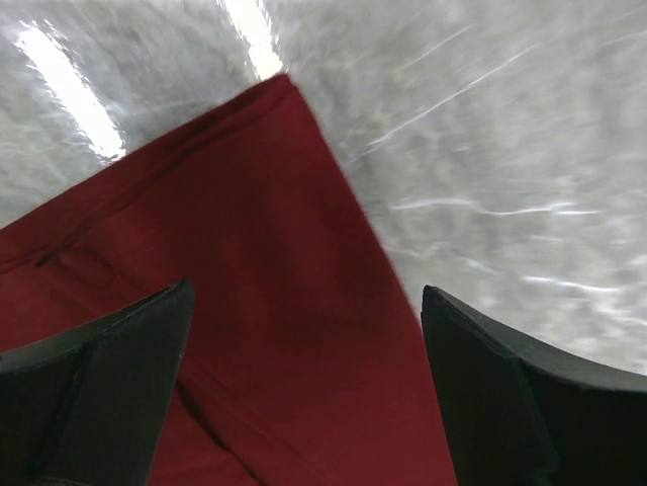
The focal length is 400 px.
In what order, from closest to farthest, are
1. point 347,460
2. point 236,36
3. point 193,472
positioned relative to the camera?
1. point 236,36
2. point 193,472
3. point 347,460

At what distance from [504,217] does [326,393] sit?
0.461 feet

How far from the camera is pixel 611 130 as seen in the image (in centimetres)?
20.8

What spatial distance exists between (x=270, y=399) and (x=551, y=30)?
23.0cm

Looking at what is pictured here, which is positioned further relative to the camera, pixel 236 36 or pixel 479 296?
pixel 479 296

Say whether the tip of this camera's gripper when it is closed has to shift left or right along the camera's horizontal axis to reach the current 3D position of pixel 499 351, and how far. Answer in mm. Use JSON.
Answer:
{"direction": "right", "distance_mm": 44}

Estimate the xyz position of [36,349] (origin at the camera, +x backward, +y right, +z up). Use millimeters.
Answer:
(-84, -61, -22)

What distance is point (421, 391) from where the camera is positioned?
0.25m

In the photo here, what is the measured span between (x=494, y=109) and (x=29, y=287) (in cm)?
22.2

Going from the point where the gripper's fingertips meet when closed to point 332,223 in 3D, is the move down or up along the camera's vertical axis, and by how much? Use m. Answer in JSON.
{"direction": "up", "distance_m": 0.028}

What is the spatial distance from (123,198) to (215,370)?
9.6 cm

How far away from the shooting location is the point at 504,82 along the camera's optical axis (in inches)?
7.18

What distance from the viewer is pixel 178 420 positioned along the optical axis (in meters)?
0.21

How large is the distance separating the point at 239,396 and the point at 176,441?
1.71 inches

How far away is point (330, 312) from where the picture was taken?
207 millimetres

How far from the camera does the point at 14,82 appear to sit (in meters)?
0.14

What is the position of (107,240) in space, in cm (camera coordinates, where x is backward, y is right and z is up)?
(-16.6, -9.1, 0.2)

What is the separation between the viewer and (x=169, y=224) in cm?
17.0

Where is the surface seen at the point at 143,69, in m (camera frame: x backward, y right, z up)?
(-0.146, -0.066, 0.065)

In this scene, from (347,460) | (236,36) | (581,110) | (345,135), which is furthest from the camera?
(347,460)

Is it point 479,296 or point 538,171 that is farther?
point 479,296

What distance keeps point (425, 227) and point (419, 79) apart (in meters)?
0.07

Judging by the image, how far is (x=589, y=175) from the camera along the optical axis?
217 mm

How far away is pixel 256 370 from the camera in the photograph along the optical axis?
208mm

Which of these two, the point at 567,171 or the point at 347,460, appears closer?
the point at 567,171

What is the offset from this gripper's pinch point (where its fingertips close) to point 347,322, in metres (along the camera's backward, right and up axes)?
(-0.063, 0.019, -0.023)

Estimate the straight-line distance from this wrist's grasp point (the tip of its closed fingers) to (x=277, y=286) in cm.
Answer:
4.7
